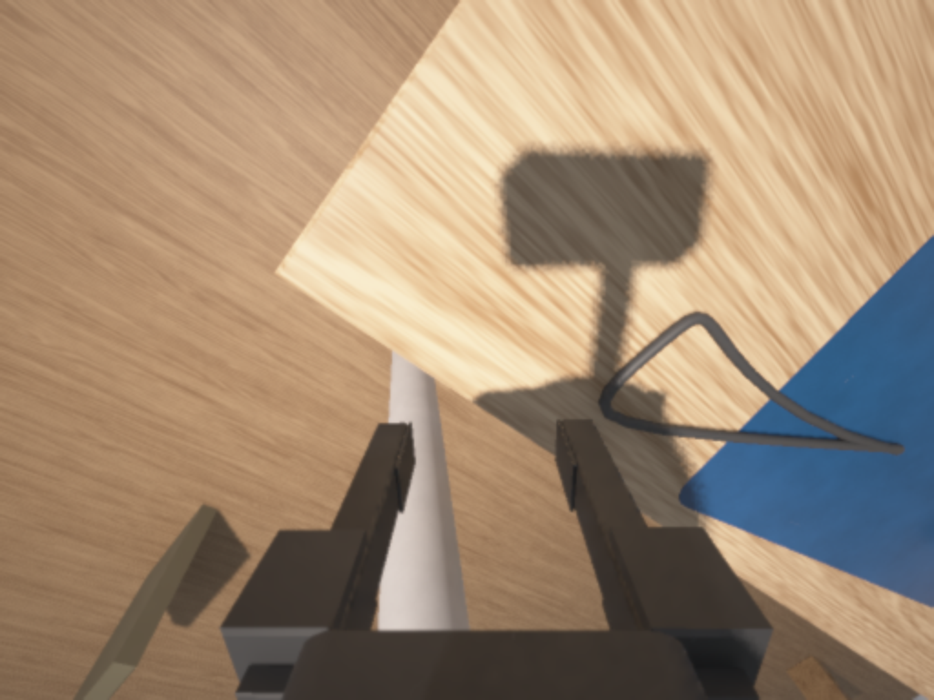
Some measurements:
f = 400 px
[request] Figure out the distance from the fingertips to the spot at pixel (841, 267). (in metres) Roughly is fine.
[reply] Approx. 0.18 metres
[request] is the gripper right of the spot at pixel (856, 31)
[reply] No
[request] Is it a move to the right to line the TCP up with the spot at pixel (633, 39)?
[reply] Yes
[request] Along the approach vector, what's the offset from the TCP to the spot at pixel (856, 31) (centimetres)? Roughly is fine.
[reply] Approx. 3 centimetres
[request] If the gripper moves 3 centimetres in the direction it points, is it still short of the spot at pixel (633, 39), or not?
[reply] No
